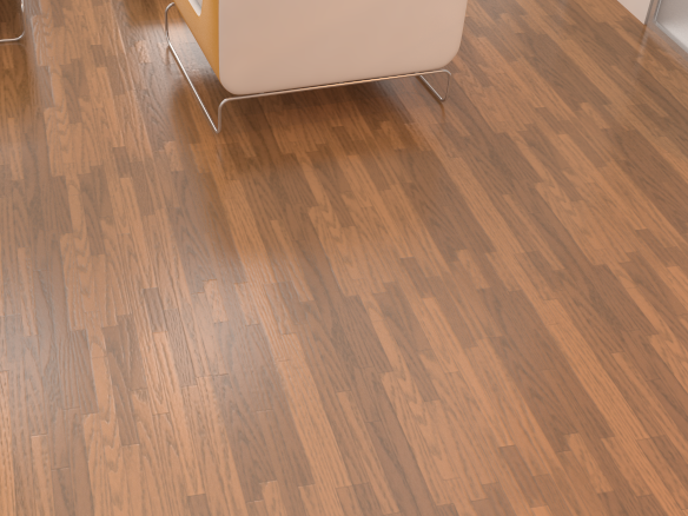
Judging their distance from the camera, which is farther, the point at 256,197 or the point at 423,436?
the point at 256,197

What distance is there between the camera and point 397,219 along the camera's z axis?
3427mm

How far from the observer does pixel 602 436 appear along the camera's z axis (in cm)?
272

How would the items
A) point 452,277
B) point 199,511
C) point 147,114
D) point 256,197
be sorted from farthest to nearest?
1. point 147,114
2. point 256,197
3. point 452,277
4. point 199,511

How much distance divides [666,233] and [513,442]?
1.14 m

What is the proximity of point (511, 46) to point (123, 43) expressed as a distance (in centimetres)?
161

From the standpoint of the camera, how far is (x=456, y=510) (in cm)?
249

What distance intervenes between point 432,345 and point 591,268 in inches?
25.8

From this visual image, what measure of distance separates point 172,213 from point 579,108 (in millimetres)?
1669

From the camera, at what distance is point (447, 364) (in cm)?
289

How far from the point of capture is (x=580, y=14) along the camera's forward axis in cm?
477

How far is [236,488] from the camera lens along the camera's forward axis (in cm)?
249

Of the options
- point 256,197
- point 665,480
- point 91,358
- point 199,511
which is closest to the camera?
point 199,511

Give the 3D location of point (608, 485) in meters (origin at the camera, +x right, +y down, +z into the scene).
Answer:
(0.65, 0.56, 2.59)

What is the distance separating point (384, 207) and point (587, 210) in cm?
67

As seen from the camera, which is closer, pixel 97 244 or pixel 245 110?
pixel 97 244

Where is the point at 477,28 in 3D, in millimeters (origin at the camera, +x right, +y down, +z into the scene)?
(567, -977, 4593)

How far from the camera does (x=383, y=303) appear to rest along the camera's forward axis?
3083mm

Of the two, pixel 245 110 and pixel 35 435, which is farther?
pixel 245 110

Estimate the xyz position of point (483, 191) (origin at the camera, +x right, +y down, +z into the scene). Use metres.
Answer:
(0.47, -0.22, 3.59)

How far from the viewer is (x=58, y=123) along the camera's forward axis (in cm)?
376

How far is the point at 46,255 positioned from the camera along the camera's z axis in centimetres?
315

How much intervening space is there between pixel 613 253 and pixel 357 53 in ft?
3.70
